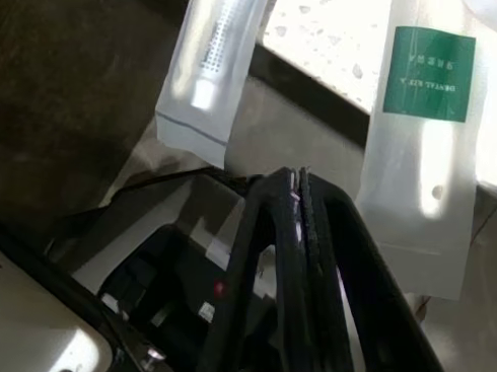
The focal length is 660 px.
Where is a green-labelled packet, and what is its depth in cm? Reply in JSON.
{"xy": [425, 106], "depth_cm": 21.7}
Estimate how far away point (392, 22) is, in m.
0.220
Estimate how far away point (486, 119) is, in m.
0.223
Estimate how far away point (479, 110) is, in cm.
21.9
